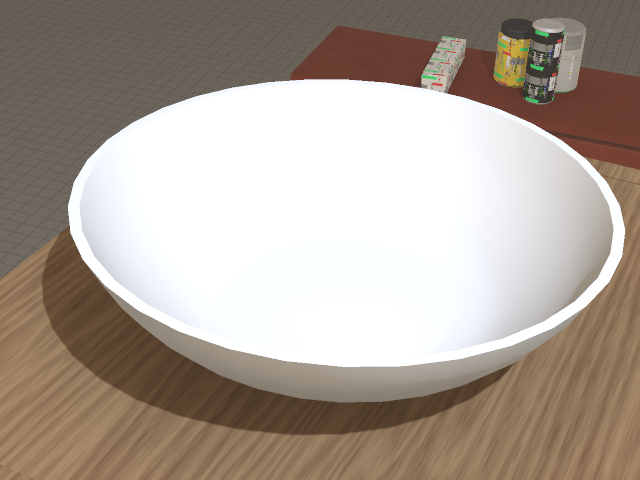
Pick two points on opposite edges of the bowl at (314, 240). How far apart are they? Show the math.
Real size ≈ 14.2 cm
Endpoints: (74, 240), (623, 240)
Size in pixels = 623 - 74 = 549 px
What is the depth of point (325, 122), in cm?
37.0
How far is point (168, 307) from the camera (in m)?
0.310
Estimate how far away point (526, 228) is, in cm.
33.7
